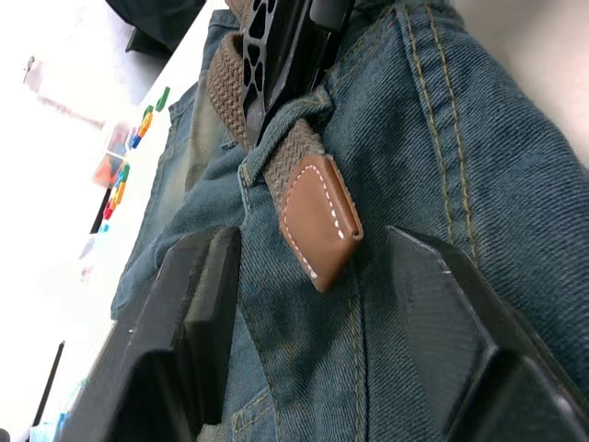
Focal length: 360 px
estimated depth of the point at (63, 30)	78.0 cm
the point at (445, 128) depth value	9.9 cm
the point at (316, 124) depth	13.5 cm
